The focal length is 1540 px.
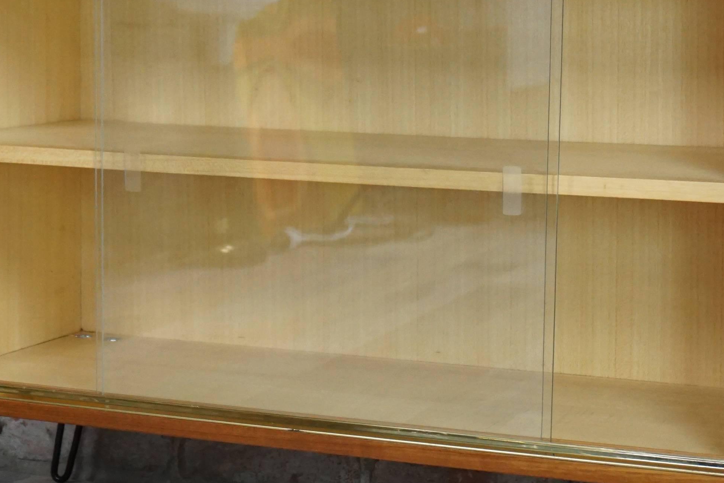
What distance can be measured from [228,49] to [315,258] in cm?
26

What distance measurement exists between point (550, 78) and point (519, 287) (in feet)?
0.75

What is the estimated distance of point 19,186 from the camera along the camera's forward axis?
1945 millimetres

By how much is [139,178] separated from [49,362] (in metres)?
0.28

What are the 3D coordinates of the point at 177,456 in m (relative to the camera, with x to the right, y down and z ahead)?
(-0.27, 0.32, 2.25)

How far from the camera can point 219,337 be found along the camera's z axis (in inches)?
71.0

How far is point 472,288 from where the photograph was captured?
66.3 inches

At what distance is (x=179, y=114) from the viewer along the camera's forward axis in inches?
68.3

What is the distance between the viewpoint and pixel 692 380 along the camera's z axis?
1.81 metres

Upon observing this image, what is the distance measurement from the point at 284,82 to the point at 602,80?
0.40 m

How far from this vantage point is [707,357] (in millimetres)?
1793

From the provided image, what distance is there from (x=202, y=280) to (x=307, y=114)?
0.80ft

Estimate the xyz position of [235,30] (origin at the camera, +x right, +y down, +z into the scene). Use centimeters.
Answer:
(-14, -24, 172)

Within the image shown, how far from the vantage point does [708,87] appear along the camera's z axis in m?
1.84

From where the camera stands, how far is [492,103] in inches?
64.6

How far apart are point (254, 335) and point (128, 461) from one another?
0.58m

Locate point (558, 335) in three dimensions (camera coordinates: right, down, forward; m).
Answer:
(0.22, 0.10, 1.71)

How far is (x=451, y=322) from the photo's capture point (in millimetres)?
1698
